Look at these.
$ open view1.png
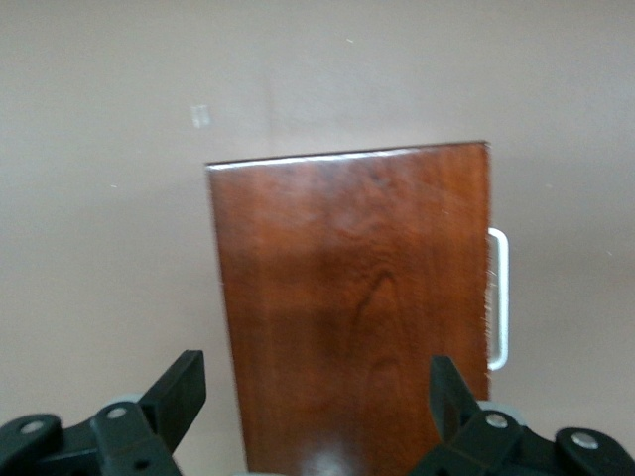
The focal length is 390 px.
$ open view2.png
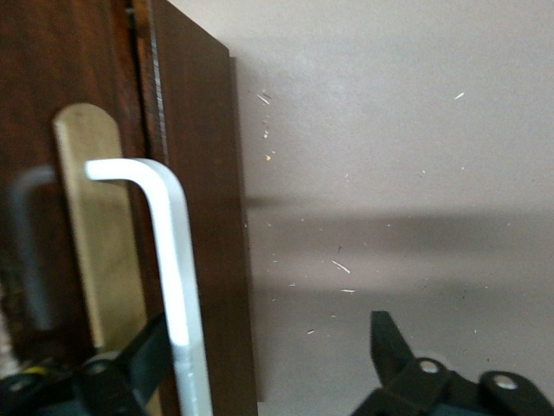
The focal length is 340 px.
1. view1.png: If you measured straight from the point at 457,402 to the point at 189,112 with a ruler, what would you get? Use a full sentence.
The point at 189,112 lies at a distance from the point at 457,402 of about 53cm.
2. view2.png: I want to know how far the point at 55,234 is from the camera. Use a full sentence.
The point at 55,234 has a depth from the camera of 12cm.
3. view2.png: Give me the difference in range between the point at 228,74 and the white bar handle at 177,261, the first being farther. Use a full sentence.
Along the optical axis, the point at 228,74 lies beyond the white bar handle at 177,261 by 12cm.
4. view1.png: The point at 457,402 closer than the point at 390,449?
yes
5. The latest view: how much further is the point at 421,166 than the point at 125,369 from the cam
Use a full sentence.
The front-to-back separation from the point at 125,369 back to the point at 421,166 is 13cm.
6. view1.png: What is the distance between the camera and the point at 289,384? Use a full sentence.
The distance from the camera to the point at 289,384 is 38cm.
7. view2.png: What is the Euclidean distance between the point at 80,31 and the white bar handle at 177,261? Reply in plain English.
Straight-line distance, the point at 80,31 to the white bar handle at 177,261: 10cm.
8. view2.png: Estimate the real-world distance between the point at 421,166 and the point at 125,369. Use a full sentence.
Going straight from the point at 421,166 to the point at 125,369 covers 22cm.
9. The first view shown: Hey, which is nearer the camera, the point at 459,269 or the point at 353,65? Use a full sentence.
Between the point at 353,65 and the point at 459,269, the nearer to the camera turns out to be the point at 459,269.
